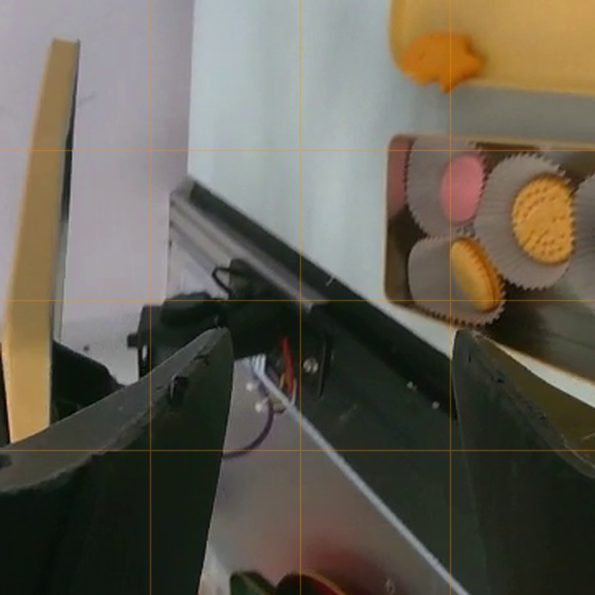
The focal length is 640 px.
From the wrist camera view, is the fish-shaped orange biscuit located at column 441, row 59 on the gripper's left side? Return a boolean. false
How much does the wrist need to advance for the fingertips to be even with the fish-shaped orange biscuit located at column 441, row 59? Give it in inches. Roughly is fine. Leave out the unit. 11
